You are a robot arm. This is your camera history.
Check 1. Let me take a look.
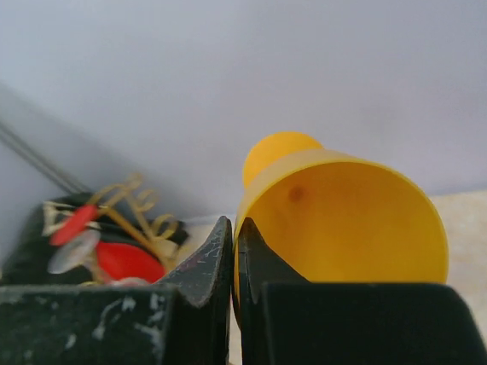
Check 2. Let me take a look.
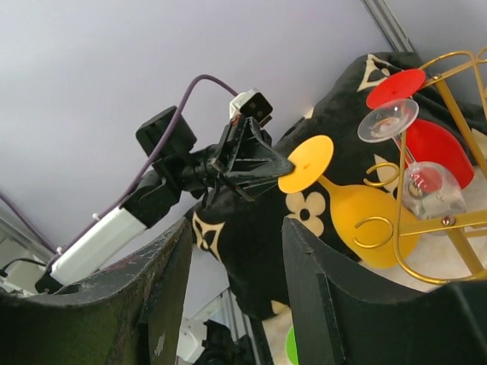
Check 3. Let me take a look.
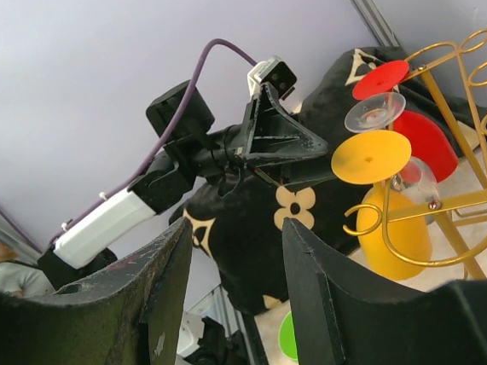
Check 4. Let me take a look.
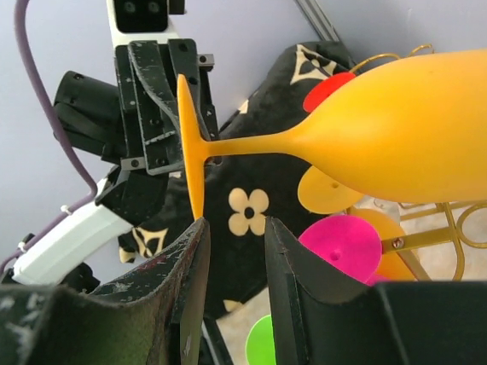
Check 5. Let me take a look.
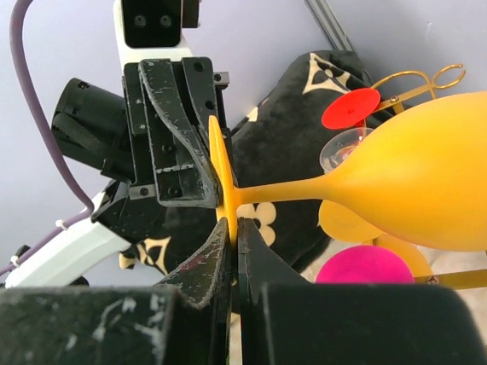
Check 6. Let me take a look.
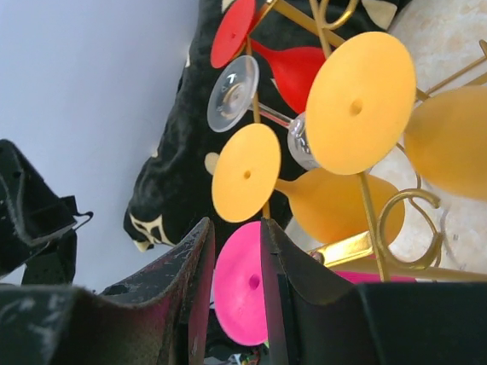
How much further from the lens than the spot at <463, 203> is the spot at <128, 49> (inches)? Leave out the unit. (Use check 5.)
4.1

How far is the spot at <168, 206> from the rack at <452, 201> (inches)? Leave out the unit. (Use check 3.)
13.1

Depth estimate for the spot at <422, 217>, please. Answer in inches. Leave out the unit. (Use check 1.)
5.6

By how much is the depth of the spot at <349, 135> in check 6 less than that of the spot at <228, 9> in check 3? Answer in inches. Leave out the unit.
22.4

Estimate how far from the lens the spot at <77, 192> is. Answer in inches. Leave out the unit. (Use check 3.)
32.5

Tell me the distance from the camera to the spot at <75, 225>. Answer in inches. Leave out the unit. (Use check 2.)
34.0

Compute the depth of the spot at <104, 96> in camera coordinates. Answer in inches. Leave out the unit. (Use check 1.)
26.1

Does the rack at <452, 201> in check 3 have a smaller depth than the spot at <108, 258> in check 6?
yes

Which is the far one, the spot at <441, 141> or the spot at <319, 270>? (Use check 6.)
spot at <441, 141>

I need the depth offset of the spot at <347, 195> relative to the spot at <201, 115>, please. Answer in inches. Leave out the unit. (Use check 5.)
-2.3

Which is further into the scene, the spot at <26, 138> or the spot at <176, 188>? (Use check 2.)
spot at <26, 138>

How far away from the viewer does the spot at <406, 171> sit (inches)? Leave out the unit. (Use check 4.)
6.1

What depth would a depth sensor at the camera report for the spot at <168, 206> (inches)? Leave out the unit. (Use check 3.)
17.9

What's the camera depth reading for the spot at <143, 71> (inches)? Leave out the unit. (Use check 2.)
30.1

